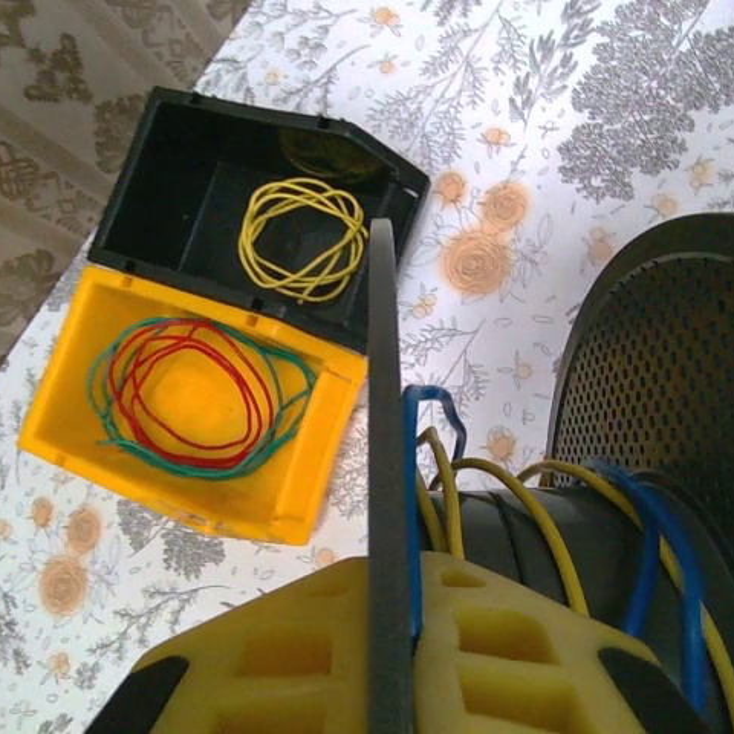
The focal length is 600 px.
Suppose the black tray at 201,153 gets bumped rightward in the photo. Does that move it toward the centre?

yes

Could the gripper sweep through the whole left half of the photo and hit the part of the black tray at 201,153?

yes

